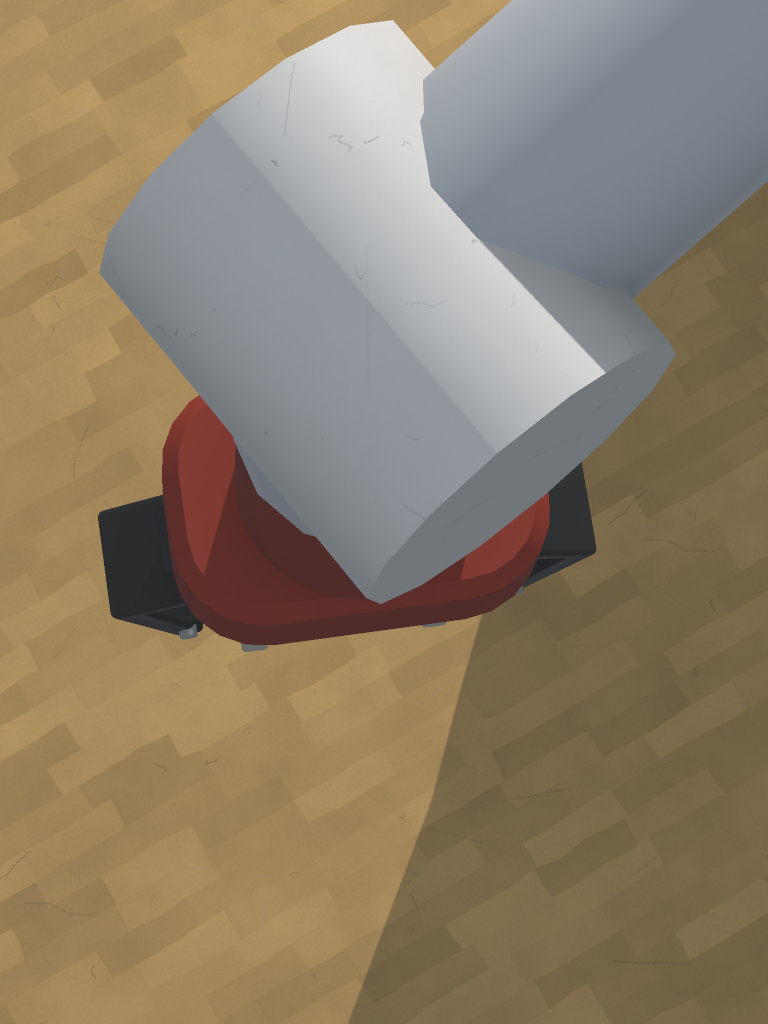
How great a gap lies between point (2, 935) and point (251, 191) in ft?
2.15

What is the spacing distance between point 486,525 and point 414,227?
7.3 centimetres

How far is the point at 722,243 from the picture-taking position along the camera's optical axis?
1235 millimetres

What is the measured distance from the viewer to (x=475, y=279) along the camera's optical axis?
562 mm

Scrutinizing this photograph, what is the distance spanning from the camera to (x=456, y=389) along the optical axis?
0.56 m

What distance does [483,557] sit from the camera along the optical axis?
0.71m

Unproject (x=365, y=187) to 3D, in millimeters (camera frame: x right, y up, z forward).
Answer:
(-3, 59, 565)

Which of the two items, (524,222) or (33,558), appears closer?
(524,222)

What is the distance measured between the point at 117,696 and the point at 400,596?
49.3 cm

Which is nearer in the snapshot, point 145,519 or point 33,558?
point 145,519

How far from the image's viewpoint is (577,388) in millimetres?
558

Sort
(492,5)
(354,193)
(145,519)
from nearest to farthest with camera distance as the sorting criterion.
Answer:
(354,193) → (145,519) → (492,5)

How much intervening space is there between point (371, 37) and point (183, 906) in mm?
641

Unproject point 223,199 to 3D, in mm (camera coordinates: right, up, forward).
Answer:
(-29, 57, 568)

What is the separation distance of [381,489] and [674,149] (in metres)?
0.08

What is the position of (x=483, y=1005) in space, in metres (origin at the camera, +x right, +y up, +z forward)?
(0.037, -0.184, 1.167)

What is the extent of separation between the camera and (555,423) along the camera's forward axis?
56.9cm

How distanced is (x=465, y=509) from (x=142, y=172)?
0.68 metres

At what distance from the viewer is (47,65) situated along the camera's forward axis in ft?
4.10

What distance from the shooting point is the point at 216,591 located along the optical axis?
71.0cm

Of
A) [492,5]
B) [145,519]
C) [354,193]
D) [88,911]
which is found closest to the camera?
[354,193]

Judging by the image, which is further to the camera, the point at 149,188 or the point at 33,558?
the point at 33,558

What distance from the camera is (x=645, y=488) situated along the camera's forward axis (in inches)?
47.74
